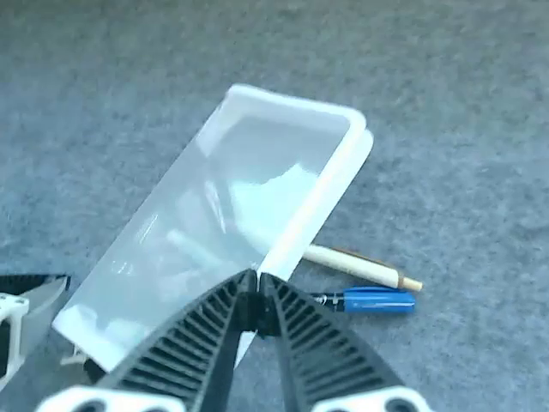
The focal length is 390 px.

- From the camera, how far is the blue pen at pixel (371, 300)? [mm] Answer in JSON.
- {"estimate_mm": 216}
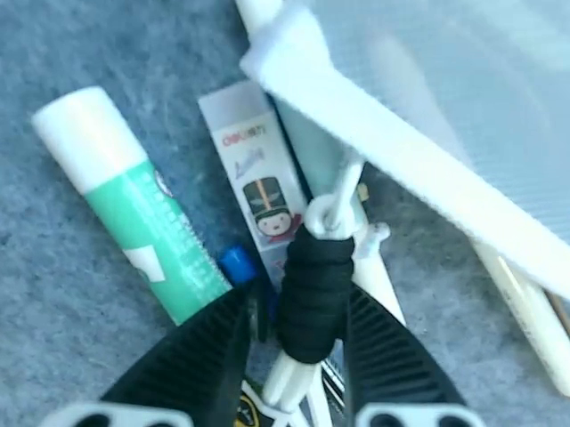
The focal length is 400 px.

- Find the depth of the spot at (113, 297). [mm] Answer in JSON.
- {"estimate_mm": 129}
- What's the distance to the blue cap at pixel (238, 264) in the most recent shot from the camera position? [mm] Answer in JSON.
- {"estimate_mm": 117}
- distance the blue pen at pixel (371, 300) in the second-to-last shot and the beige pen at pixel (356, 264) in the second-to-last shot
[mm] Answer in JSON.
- {"estimate_mm": 24}
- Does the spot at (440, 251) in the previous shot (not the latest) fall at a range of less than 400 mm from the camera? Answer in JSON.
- {"estimate": true}
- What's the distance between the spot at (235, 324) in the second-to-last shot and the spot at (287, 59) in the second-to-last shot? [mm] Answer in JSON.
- {"estimate_mm": 270}
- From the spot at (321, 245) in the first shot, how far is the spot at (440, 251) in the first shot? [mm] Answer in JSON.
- {"estimate_mm": 72}
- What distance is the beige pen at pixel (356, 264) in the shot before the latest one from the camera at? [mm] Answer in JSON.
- {"estimate_mm": 232}
